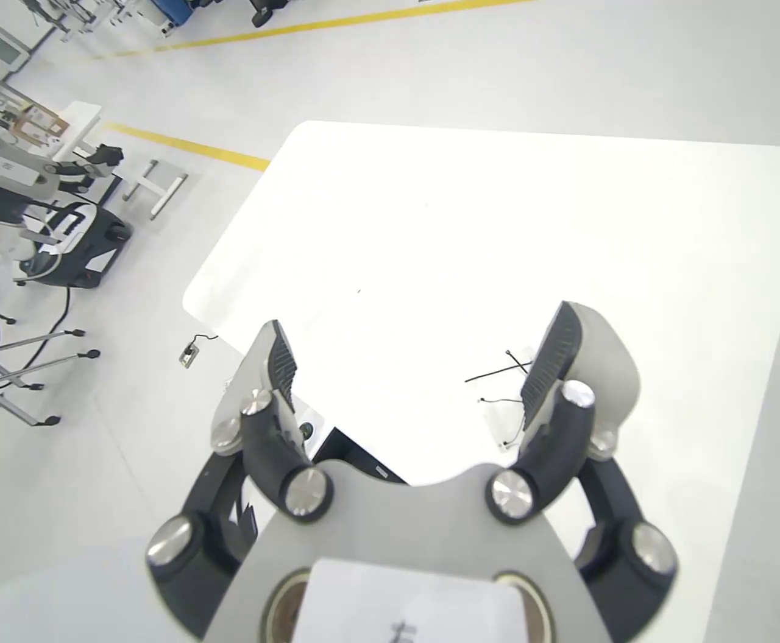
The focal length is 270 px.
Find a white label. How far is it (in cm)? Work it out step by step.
Location: (350, 601)
Edges: (303, 600), (521, 600)
Size in pixels = 521 - 303 = 218 px
True size ≈ 3.5 cm
Depth = focal length × true size / size in pixels = 270 × 3.5 / 218 = 4.3 cm
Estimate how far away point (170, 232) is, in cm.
207.6
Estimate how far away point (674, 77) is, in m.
1.137
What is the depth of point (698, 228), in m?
0.343
